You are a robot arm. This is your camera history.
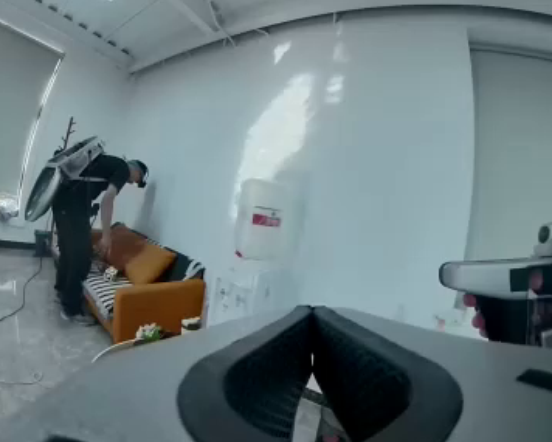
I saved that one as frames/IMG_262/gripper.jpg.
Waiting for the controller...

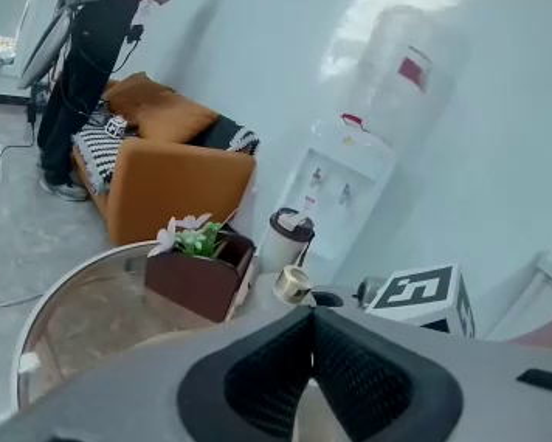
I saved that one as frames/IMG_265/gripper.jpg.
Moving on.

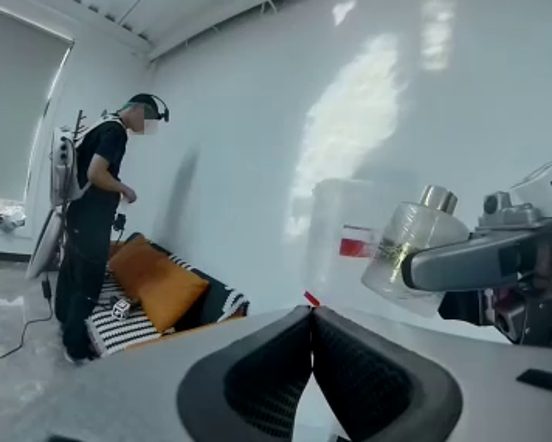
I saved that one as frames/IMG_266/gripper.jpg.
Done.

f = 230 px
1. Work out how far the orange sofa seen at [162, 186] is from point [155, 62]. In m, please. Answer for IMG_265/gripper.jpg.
They're about 1.52 meters apart.
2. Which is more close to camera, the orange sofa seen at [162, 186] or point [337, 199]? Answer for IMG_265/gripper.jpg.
Going with point [337, 199].
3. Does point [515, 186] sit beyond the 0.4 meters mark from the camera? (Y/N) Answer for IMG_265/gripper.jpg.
Y
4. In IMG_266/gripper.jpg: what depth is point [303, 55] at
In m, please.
Roughly 1.22 meters.
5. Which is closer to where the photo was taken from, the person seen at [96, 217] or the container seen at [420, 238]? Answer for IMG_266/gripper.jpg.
The closer one is the container.
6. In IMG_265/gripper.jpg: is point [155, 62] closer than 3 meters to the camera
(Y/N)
Y
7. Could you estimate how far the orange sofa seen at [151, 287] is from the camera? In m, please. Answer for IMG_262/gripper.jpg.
Roughly 1.41 meters from the viewpoint.
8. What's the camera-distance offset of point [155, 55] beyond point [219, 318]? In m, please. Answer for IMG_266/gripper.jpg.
I'd say 1.14 meters.
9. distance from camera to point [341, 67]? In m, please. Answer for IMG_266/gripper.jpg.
Looks like 1.06 meters.
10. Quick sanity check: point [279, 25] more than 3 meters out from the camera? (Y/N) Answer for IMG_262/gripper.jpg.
N
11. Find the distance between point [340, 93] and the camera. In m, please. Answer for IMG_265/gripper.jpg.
Estimated at 0.92 meters.
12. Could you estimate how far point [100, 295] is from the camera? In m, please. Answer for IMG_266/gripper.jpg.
Looks like 1.32 meters.
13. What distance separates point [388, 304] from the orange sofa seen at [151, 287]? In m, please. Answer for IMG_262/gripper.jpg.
I'd say 1.40 meters.
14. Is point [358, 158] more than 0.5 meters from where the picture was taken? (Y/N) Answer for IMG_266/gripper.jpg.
Y
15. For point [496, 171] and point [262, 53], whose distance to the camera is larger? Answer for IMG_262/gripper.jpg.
Point [262, 53] is deeper.
